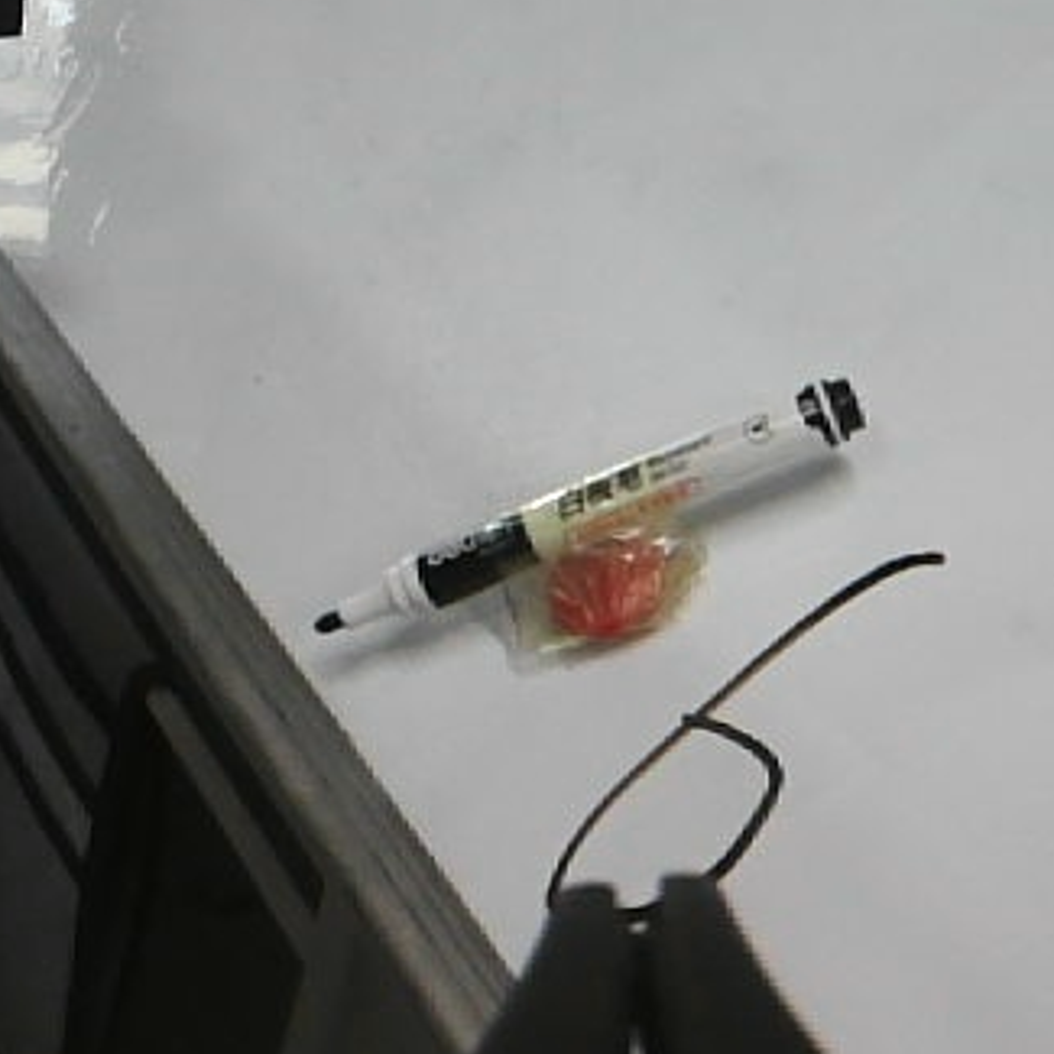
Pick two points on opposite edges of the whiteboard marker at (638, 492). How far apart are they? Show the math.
True span ≈ 14.3 cm
Opposite edges: (315, 626), (855, 403)
Span in pixels = √((855 - 315)² + (626 - 403)²) = 584 px
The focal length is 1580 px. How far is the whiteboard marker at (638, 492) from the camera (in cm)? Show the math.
Distance from the camera = focal length · true span / span in pixels = 1580 · 14.3 / 584 = 38.7 cm
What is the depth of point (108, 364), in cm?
48.4
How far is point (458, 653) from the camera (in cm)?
38.4
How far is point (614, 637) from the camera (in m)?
0.373
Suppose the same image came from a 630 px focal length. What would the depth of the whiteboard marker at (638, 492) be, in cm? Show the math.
Distance from the camera = focal length · true span / span in pixels = 630 · 14.3 / 584 = 15.4 cm
